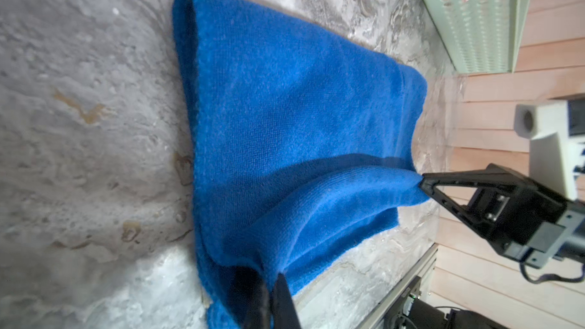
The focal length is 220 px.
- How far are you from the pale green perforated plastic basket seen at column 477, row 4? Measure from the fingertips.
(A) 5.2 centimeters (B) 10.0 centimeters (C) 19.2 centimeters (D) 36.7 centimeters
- (D)
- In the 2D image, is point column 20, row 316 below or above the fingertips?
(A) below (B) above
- (A)
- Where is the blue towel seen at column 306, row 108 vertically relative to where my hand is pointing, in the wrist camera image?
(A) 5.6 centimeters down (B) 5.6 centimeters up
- (B)
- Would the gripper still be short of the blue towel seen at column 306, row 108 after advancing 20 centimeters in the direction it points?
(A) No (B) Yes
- (A)
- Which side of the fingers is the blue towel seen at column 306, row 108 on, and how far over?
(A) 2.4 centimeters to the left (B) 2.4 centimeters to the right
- (B)
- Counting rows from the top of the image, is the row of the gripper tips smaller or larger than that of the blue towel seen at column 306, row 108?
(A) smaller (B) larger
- (B)
